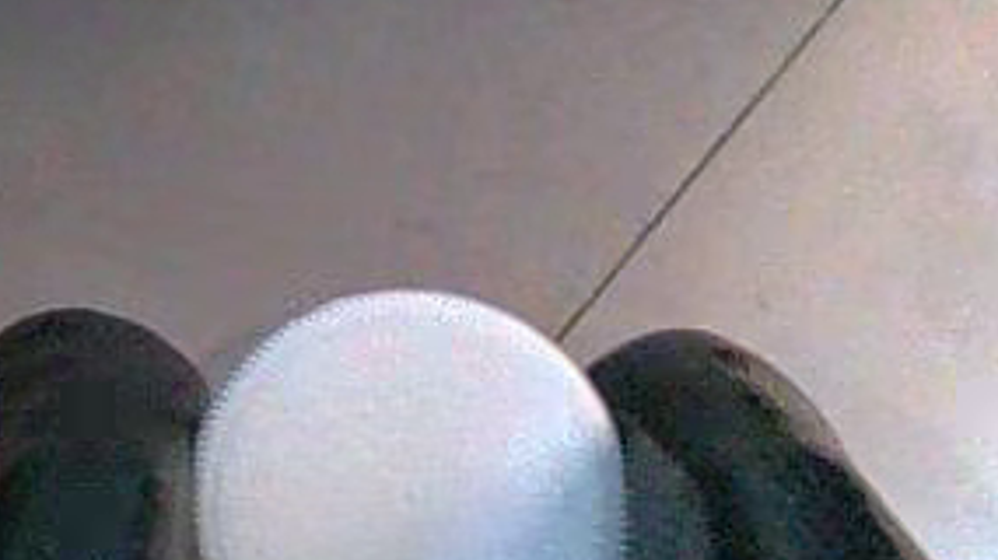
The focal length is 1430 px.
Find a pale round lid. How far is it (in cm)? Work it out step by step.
Position in the image: (411, 481)
Endpoints: (197, 523), (621, 523)
Size in the image = 621 - 197 = 424 px
Physical size ≈ 2.6 cm
Distance from the camera = focal length × physical size / size in the image = 1430 × 2.6 / 424 = 8.8 cm
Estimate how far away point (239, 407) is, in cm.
9.0
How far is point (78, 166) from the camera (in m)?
0.687
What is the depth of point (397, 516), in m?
0.088
